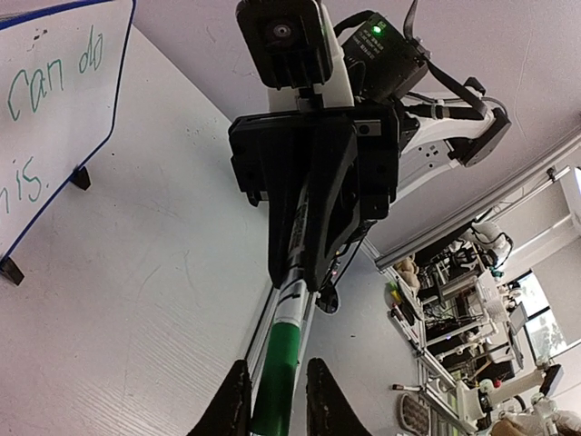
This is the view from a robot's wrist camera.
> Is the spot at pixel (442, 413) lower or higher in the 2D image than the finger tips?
lower
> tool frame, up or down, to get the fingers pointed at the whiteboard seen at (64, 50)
up
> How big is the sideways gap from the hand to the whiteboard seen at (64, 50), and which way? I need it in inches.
left by 7.6in
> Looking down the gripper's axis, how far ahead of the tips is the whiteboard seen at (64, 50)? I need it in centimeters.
17.8cm
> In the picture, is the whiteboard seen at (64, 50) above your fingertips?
yes
